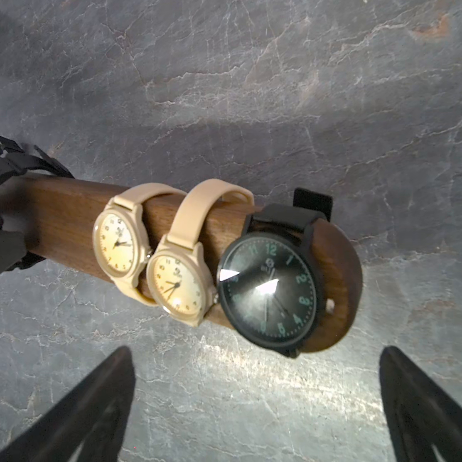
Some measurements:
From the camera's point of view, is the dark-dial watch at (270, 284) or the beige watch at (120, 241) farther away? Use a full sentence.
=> Of the two, the beige watch at (120, 241) and the dark-dial watch at (270, 284), the farther is the beige watch.
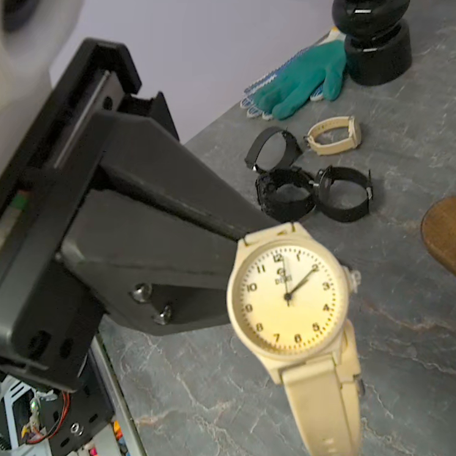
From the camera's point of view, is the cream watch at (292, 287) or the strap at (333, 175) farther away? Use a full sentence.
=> Of the two, the strap at (333, 175) and the cream watch at (292, 287), the farther is the strap.
